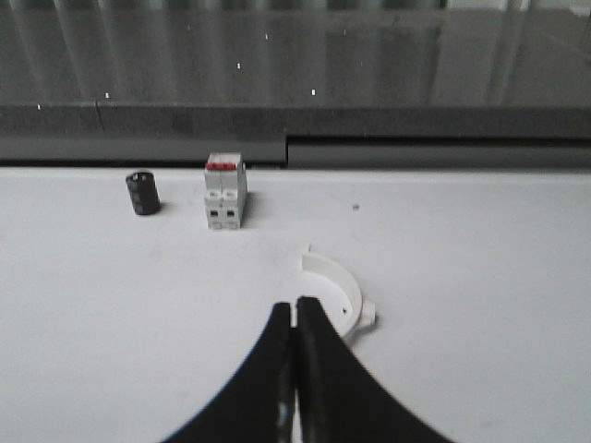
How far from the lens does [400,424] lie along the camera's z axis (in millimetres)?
64

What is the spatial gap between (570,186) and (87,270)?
0.562 meters

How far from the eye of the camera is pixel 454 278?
434 mm

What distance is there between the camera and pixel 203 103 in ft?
1.792

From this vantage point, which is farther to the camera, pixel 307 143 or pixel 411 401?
pixel 307 143

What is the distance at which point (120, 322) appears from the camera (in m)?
0.393

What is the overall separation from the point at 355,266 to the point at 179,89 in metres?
0.326

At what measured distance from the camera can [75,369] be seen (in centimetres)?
35.5

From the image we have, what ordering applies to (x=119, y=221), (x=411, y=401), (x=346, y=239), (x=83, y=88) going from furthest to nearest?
(x=83, y=88) → (x=119, y=221) → (x=346, y=239) → (x=411, y=401)

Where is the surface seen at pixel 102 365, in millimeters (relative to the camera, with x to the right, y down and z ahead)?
(-148, 121, 358)

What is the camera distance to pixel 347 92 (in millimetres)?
572

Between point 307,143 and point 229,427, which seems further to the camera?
point 307,143

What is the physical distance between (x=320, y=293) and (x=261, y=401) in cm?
35.2

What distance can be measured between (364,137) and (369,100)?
0.061 m

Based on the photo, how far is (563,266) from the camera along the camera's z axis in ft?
1.464

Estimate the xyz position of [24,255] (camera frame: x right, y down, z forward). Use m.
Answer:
(-0.276, 0.046, 0.473)

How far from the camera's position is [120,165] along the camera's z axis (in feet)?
2.076

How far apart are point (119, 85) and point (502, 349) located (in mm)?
540

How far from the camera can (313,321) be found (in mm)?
99

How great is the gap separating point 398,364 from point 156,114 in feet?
1.290

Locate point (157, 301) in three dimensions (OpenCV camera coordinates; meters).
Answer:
(-0.122, 0.082, 0.413)

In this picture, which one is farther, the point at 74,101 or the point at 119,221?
the point at 74,101

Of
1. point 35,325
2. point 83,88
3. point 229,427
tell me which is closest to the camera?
point 229,427
